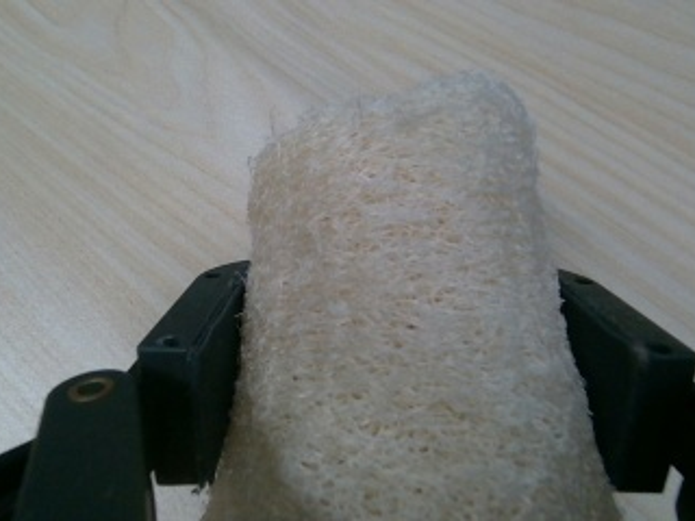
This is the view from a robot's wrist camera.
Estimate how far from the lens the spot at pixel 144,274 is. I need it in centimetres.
Depth: 12.8 cm.
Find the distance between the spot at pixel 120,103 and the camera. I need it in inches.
I'd say 5.8 in.
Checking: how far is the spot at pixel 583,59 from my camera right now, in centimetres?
Close to 15.9 cm.
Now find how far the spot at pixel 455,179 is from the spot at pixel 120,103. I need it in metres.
Roughly 0.119 m in a straight line.
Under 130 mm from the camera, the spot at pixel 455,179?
Yep.
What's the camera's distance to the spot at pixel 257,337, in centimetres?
7.9 cm from the camera.
